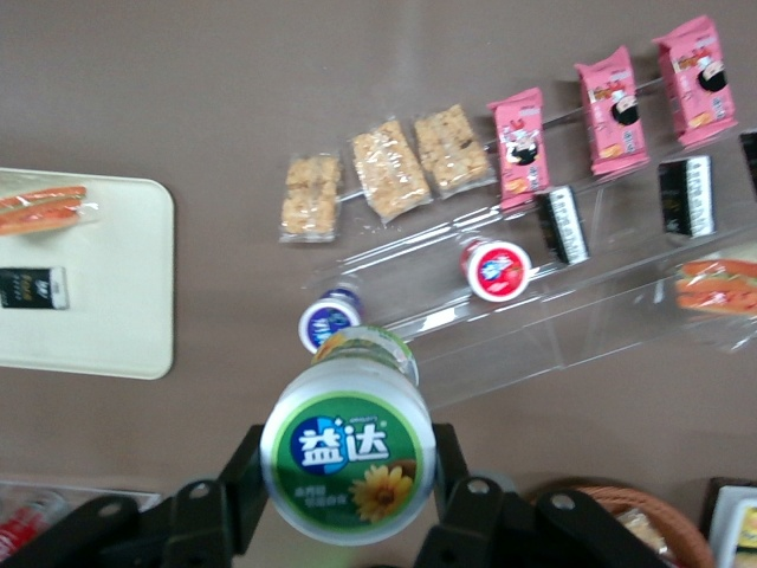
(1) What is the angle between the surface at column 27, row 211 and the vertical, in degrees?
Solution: 16
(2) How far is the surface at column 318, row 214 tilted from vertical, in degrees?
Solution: 76
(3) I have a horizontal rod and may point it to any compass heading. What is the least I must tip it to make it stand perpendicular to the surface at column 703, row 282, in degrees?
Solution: 21
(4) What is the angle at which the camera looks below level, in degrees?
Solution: 81
